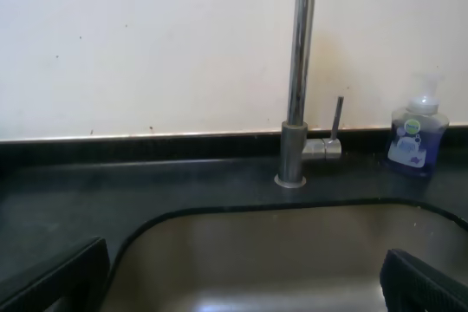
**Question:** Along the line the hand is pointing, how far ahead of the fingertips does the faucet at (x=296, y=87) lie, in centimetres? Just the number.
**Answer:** 30.4

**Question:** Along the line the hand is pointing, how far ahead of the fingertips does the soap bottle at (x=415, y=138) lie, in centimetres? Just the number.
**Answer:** 34.6

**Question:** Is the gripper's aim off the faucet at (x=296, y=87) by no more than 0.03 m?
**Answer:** no

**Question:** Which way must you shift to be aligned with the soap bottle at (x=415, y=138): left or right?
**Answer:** right

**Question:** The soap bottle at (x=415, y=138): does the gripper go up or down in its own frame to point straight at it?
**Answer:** down

